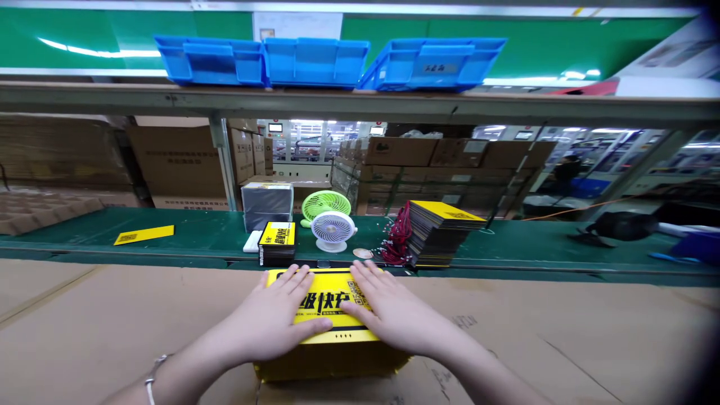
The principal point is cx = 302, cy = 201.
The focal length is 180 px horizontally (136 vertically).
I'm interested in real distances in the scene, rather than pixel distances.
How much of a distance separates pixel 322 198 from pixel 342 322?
59.1cm

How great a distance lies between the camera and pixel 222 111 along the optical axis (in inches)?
29.43

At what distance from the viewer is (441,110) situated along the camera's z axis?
50.6 centimetres

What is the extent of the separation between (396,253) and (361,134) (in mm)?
3577

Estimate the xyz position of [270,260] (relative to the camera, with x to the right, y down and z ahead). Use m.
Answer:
(-0.101, 0.251, 0.568)

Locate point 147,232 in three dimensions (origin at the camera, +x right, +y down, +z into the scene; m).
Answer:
(-0.681, 0.187, 0.782)

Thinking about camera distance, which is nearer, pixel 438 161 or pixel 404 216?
pixel 404 216

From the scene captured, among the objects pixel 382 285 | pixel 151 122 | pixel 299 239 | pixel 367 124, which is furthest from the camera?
pixel 367 124

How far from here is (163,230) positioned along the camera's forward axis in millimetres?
807

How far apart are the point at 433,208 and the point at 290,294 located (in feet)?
1.743

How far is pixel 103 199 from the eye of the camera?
3.585 ft

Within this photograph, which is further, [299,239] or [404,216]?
[299,239]

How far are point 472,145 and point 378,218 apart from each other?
0.688 metres

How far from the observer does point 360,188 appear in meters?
1.053

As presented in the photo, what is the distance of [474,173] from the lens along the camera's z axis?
40.04 inches

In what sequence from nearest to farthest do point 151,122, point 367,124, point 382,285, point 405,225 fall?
1. point 382,285
2. point 405,225
3. point 151,122
4. point 367,124

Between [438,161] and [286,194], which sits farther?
[438,161]

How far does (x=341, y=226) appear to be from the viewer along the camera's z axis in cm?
59.8

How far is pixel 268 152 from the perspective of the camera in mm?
1822

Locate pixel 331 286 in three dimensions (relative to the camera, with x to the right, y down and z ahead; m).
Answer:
(0.052, 0.196, 0.304)

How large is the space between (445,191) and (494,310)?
2.880 feet

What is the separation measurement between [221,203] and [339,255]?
84.0cm

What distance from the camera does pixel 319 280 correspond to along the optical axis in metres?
0.317
